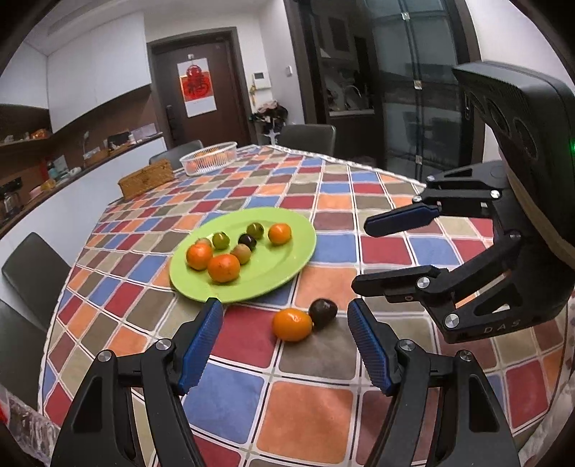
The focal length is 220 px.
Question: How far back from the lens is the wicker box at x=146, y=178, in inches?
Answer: 30.8 in

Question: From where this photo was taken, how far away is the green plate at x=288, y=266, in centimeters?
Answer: 26.6 cm

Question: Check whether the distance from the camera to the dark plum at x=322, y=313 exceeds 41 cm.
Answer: no

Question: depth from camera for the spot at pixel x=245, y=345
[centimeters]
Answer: 20.1 cm

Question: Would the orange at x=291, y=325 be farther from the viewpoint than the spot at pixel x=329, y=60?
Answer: no

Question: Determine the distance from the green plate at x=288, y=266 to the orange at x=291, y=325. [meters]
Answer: 0.091 m

